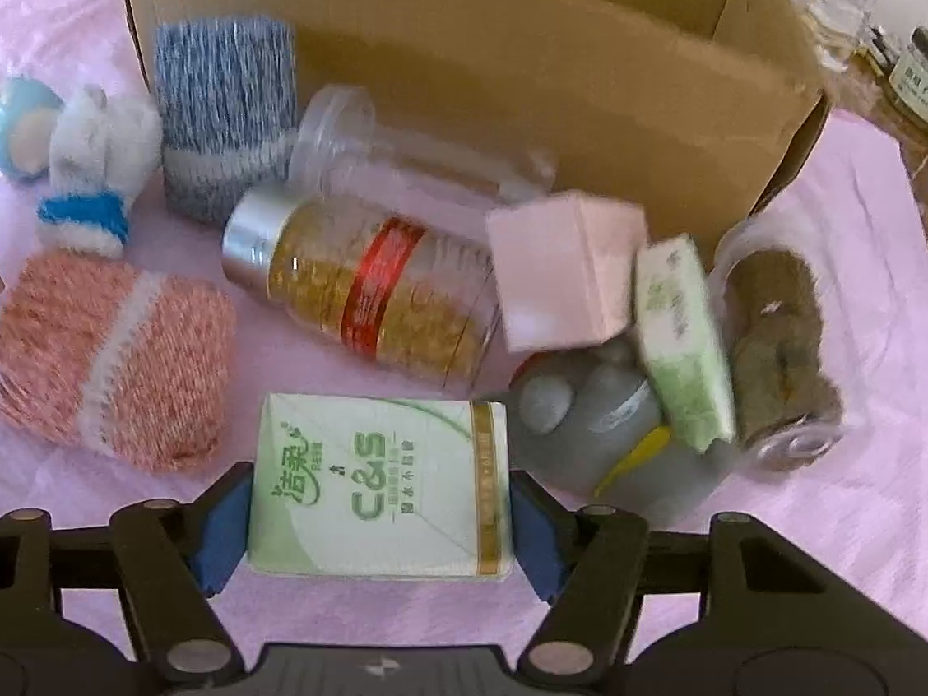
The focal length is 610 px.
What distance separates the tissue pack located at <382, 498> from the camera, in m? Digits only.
0.117
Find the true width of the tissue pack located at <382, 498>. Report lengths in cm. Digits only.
5.1
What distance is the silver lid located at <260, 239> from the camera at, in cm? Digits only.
18.7
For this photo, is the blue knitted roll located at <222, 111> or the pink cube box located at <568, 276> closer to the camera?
pink cube box
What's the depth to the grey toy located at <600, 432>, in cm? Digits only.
15.6
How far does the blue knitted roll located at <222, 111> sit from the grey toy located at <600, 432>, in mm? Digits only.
158
